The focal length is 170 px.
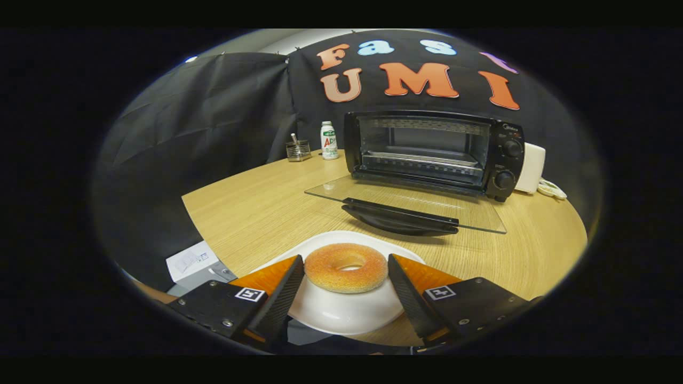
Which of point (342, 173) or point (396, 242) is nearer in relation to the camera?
point (396, 242)

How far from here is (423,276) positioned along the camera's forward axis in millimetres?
96

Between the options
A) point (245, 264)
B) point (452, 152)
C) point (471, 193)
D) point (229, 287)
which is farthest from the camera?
point (452, 152)

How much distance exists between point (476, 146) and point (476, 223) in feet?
0.75

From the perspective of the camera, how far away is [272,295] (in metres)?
0.07

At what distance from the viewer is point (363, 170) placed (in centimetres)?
40.3

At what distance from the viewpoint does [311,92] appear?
1.01m

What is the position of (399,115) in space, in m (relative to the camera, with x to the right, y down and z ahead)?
(0.102, -0.178, 0.287)

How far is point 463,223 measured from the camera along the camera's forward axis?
22.4cm

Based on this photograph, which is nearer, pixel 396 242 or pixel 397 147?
pixel 396 242

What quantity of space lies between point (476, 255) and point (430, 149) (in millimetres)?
370

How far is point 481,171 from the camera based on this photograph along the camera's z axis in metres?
0.24

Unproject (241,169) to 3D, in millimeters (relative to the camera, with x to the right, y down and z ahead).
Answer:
(-737, -212, 1031)

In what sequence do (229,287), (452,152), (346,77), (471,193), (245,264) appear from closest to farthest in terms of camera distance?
(229,287) < (245,264) < (471,193) < (452,152) < (346,77)

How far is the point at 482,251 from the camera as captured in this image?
0.16m

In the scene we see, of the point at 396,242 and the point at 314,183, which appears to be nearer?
the point at 396,242

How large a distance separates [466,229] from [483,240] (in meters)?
0.04

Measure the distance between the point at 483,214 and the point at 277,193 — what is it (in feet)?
1.48

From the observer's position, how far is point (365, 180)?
42.0cm

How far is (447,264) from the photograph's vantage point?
162 millimetres

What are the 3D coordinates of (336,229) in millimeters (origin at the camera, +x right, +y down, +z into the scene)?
(-15, 59, 254)

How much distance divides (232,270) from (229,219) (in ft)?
0.55

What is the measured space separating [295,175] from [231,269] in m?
0.41
